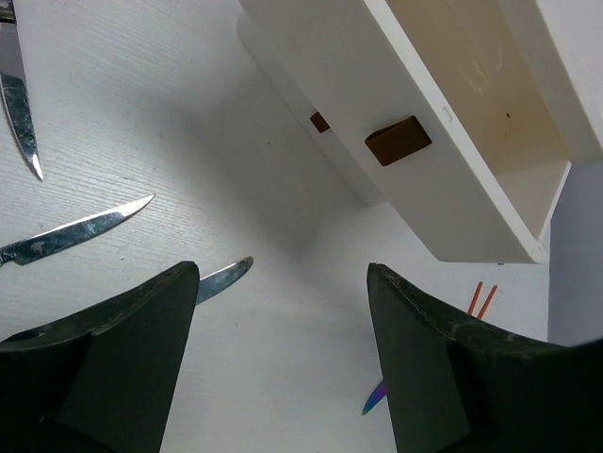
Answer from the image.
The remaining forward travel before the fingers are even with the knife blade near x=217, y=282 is 10cm.
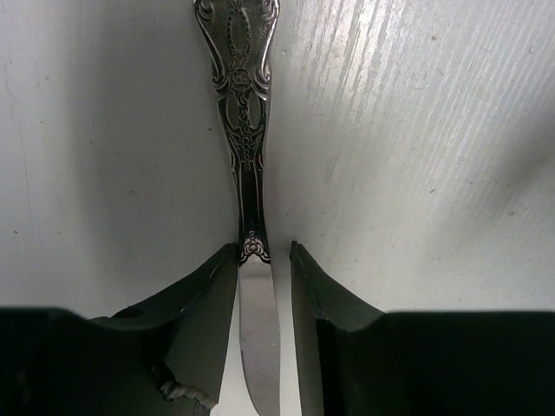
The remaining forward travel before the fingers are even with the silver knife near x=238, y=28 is 3cm.
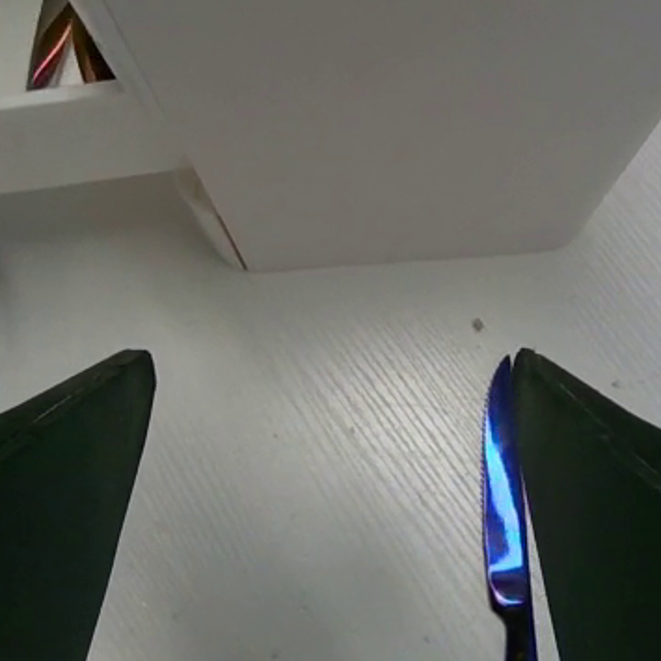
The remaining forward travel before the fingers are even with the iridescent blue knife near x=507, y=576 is 3cm.
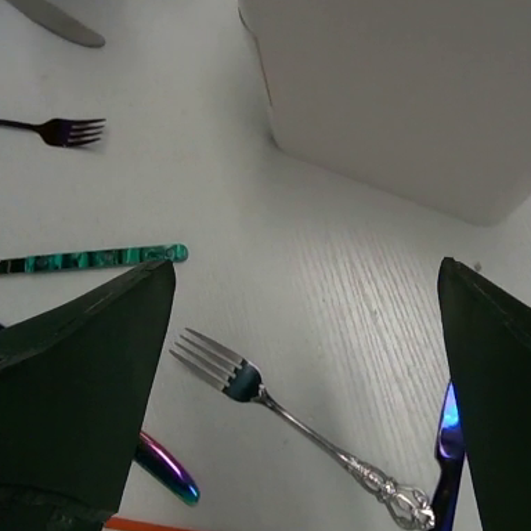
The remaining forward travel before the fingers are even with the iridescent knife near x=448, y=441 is 3cm.
